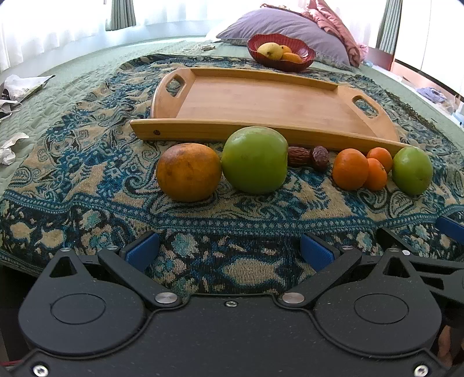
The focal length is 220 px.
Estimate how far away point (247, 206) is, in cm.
17.1
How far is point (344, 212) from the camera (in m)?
0.169
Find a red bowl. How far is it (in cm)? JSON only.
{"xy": [307, 56], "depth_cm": 57.5}
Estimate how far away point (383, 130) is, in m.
0.272
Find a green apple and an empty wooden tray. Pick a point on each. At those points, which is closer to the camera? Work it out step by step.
Green apple: at (254, 159), depth ~ 16.2 cm
Empty wooden tray: at (261, 99), depth ~ 32.9 cm
Depths: 16.2 < 32.9
Closer: green apple
